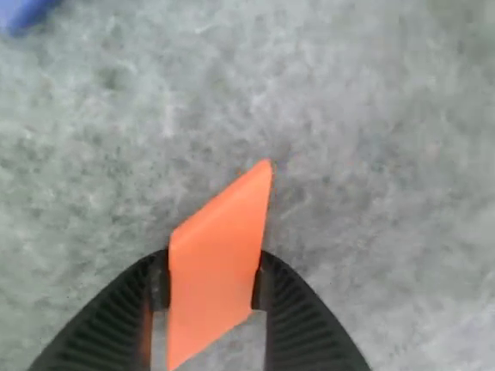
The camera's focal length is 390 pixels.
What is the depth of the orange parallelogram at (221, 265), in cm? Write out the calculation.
Actual size ≈ 2.7 cm
Edge pixels: (168, 257), (255, 271)
Size in pixels = √((255 − 168)² + (271 − 257)²) = 88 px
Depth = focal length × actual size / size in pixels = 390 × 2.7 / 88 = 12.0 cm
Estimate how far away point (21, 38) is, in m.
0.094
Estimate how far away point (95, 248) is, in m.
0.120
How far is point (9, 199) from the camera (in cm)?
11.1
